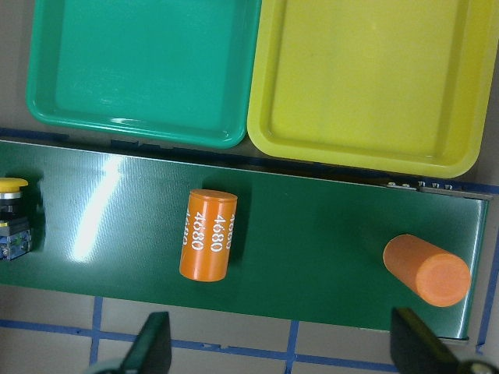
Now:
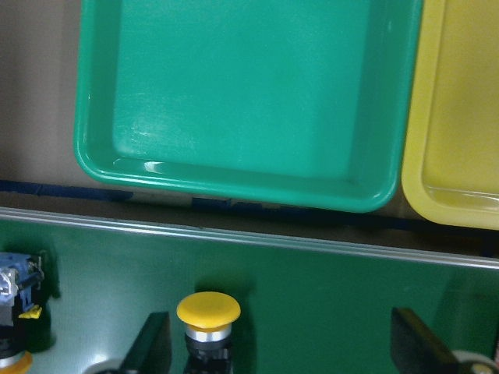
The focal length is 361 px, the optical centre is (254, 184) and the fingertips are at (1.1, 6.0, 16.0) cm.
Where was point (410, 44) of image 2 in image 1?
[253, 35]
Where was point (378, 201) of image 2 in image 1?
[233, 140]
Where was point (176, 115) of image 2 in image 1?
[101, 81]
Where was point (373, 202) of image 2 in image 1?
[230, 142]
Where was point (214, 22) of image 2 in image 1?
[130, 17]
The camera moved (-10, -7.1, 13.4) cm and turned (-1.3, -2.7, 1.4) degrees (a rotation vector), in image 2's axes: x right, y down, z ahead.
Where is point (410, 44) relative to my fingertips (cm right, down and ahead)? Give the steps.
Match in image 1: (253, 35)
Lens distortion: small
With the camera's turn undone = (253, 35) rotated by (1.3, 2.7, -1.4) degrees = (266, 25)
Disparity in x = 266 - 410 = -144 px
Pixels from centre = 266 - 254 = 12 px
Depth = (focal length * move right - pixels from centre * move ahead) / disparity = (361 * (-10) - 12 * 13.4) / (-144) = (-3610 - 160.8) / (-144) = -3770.8 / (-144) = 26.2 cm
Right of the camera ~ 11.4 cm
Down from the camera ~ -10.3 cm
From the fingertips = (right, down, depth) - fingertips = (11.4, -10.3, 26.2) - (1.1, 6.0, 16.0) = (10.3, -16.3, 10.2) cm
Between the fingers? no
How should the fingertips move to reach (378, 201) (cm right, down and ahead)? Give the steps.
Match in image 1: (233, 140)
Lens distortion: small
With the camera's turn undone = (233, 140) rotated by (1.3, 2.7, -1.4) degrees = (249, 132)
Disparity in x = 249 - 378 = -129 px
Pixels from centre = 249 - 254 = -5 px
Depth = (focal length * move right - pixels from centre * move ahead) / disparity = (361 * (-10) - (-5) * 13.4) / (-129) = (-3610 - (-67)) / (-129) = -3543 / (-129) = 27.5 cm
Right of the camera = (x - centre x) * depth / focal length = (378 - 254) * 27.5 / 361 = 9.4 cm
Down from the camera = (y - centre y) * depth / focal length = (201 - 184) * 27.5 / 361 = 1.3 cm
From the fingertips = (right, down, depth) - fingertips = (9.4, 1.3, 27.5) - (1.1, 6.0, 16.0) = (8.3, -4.7, 11.5) cm
Between the fingers? no
